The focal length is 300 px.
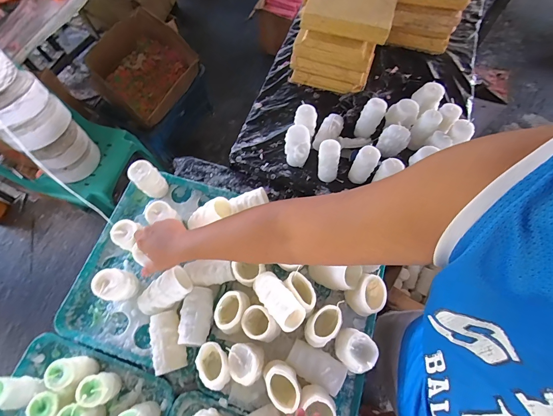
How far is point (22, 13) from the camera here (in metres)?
1.13

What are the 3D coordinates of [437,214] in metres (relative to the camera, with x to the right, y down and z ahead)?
(0.134, 0.005, 0.250)

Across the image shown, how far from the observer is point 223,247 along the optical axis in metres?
0.48

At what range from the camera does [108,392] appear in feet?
1.84

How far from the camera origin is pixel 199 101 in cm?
160.3

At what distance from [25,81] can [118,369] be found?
3.066 feet

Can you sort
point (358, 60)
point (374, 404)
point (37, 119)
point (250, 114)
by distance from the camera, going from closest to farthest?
point (358, 60) < point (250, 114) < point (37, 119) < point (374, 404)

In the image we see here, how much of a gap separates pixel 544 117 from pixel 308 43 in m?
1.93

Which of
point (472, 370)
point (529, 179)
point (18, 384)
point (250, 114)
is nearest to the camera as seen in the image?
point (529, 179)

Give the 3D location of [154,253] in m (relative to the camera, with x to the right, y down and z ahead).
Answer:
(-0.238, 0.089, 0.587)

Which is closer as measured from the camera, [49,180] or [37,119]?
[37,119]

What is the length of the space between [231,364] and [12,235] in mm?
1537

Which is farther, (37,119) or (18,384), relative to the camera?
(37,119)

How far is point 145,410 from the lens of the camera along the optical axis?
0.56m

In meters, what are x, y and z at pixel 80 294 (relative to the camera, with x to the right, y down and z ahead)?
(-0.461, 0.203, 0.709)

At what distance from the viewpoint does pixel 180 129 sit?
4.898 ft

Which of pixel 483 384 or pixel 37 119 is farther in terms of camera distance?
pixel 37 119

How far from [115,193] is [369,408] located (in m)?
1.31

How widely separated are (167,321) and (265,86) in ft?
2.25

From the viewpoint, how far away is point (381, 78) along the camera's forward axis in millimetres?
924

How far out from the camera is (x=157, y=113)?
138.9cm

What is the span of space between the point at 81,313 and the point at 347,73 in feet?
2.94

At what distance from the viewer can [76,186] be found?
117.1 centimetres
